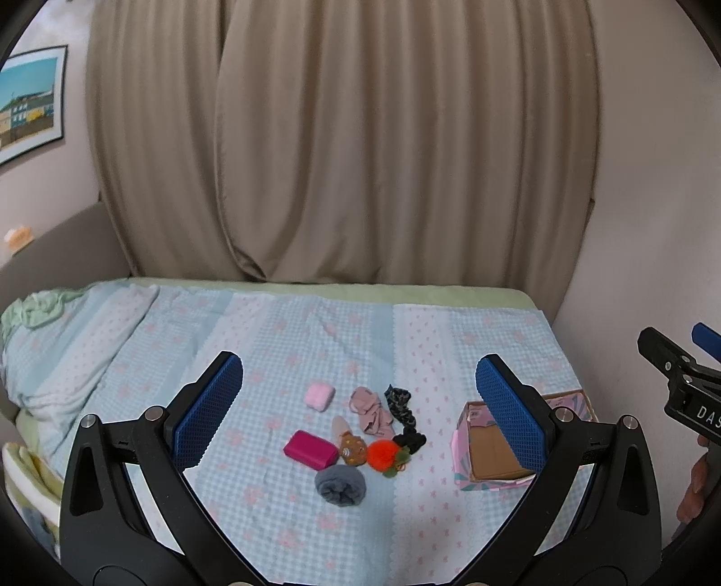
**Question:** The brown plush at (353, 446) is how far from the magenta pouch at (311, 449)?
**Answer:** 8.0cm

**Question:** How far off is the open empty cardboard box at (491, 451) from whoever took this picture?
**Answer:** 44.8cm

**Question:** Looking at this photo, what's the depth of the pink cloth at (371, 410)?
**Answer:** 55.2cm

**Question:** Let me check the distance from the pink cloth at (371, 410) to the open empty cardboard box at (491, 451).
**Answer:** 28.1cm

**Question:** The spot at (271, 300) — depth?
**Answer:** 94.9cm

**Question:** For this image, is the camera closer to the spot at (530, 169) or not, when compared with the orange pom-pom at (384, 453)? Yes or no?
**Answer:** No

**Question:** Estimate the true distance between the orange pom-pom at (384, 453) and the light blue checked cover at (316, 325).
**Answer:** 46.7cm

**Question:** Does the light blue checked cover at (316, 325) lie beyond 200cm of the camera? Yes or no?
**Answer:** No

